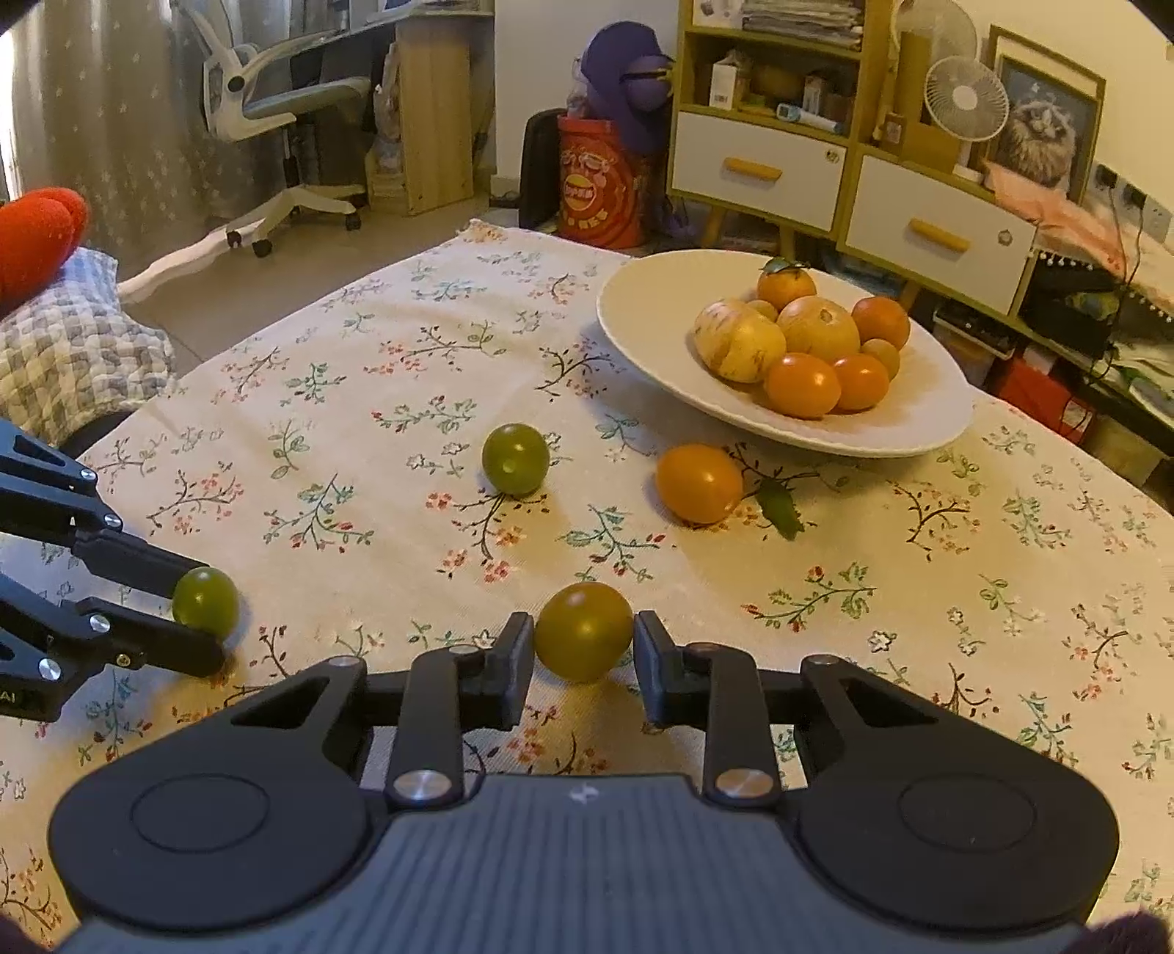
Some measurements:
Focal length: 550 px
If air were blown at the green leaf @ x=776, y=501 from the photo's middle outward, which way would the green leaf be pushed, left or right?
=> right
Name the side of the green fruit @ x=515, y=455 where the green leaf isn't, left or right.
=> left
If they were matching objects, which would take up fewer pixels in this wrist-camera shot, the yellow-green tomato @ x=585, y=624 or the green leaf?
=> the green leaf
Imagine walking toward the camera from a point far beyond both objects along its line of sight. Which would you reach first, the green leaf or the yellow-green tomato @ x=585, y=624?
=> the green leaf
